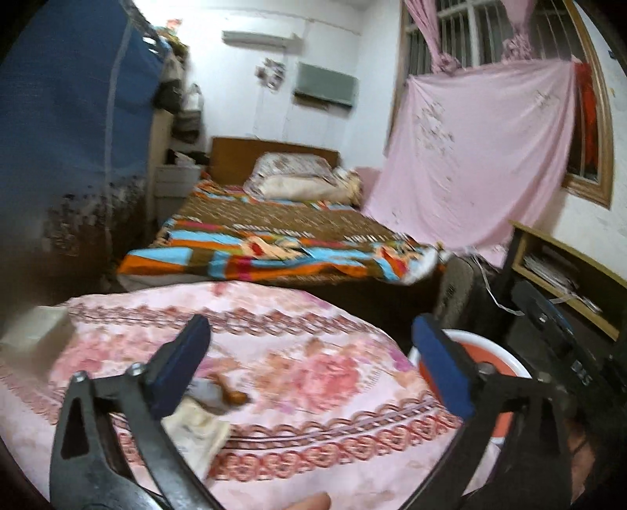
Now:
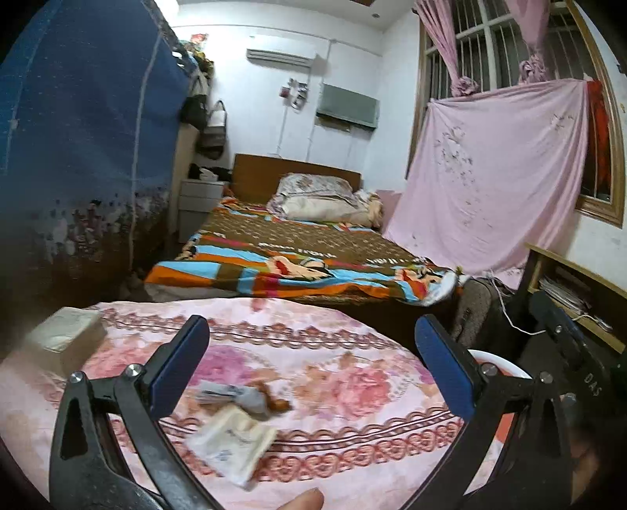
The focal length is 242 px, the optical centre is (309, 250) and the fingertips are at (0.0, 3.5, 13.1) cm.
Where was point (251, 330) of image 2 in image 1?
[211, 317]
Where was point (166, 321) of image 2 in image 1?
[129, 312]
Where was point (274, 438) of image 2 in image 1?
[230, 433]
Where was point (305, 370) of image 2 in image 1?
[266, 359]
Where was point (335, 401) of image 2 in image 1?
[298, 392]
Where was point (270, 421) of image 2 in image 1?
[227, 415]
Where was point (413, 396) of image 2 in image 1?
[385, 386]
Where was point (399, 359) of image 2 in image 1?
[371, 344]
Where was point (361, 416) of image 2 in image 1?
[326, 409]
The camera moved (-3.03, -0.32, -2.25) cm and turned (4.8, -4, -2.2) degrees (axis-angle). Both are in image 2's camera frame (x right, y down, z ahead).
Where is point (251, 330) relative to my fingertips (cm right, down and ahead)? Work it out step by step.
Match in image 1: (211, 317)
Lens distortion: too large to triangulate
Estimated depth ≈ 30.1 cm
Right of the camera ≈ -7.7 cm
Down from the camera ≈ 10.6 cm
Offset = (right, down, depth) - fingertips = (-7.7, 10.6, 30.1) - (0.0, 3.5, 13.1) = (-7.7, 7.1, 17.0) cm
Is that point where the fingertips would close? no
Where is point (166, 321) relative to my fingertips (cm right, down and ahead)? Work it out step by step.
Match in image 1: (129, 312)
Lens distortion: too large to triangulate
Estimated depth ≈ 29.0 cm
Right of the camera ≈ -20.4 cm
Down from the camera ≈ 10.2 cm
Offset = (right, down, depth) - fingertips = (-20.4, 10.2, 29.0) - (0.0, 3.5, 13.1) = (-20.4, 6.7, 15.9) cm
Is that point where the fingertips would close? no
